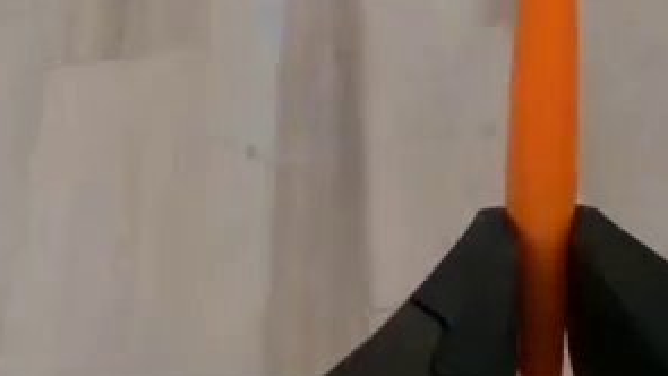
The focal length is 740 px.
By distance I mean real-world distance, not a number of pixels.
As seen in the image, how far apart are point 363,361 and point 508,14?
15.1cm

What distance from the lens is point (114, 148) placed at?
0.698 feet

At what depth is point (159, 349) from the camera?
0.19 m

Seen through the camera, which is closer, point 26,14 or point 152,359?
point 152,359

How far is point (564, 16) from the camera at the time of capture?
10.0 cm

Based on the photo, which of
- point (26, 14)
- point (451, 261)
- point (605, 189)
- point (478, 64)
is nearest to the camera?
point (451, 261)

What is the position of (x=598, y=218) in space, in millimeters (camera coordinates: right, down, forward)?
(36, 4, 97)

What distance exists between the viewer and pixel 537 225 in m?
0.09

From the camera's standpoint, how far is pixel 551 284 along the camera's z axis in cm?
9.2

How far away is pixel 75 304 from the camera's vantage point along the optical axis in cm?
20.0

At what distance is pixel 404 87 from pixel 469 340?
136mm

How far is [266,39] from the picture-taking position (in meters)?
0.21

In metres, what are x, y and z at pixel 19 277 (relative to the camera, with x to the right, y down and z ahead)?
(-0.079, 0.022, 0.207)

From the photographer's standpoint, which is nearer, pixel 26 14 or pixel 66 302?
pixel 66 302

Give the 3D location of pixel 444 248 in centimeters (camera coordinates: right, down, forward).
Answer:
(2.7, 1.4, 17.8)

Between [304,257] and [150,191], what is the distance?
0.05m

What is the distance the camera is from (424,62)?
0.20 m

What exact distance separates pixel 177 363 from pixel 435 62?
0.10 meters

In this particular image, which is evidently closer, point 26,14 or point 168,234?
point 168,234

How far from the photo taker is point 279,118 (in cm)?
20.3

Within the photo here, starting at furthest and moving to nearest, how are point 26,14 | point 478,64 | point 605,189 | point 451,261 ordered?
point 26,14, point 478,64, point 605,189, point 451,261

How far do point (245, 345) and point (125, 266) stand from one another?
0.04m

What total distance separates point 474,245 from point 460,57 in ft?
0.37
